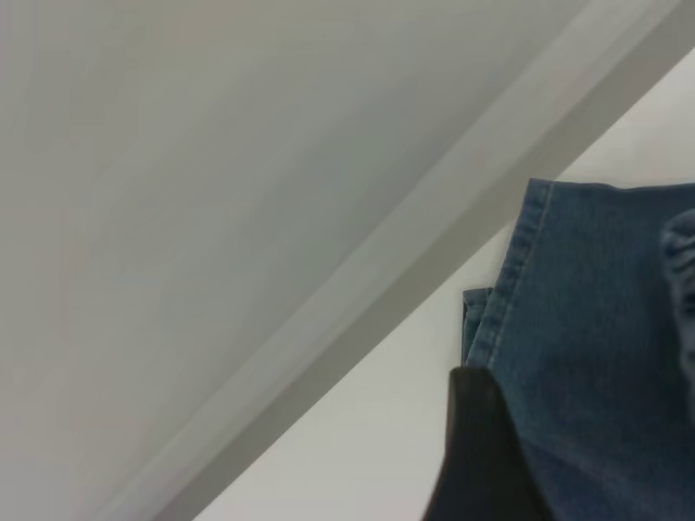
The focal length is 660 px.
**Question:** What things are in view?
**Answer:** A piece of dark blue denim, a pale surface, a grey panel with a raised edge, and a blurry dark gripper finger are in view.

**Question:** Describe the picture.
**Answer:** A close-up shows dark blue denim fabric with a stitched hem lying on a pale surface beside a slanting grey edge, with a blurry dark gripper finger in front.

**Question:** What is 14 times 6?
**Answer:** 14 times 6 is 84.

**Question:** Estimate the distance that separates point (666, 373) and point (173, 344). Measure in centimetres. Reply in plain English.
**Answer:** The distance is about 38.9 cm.

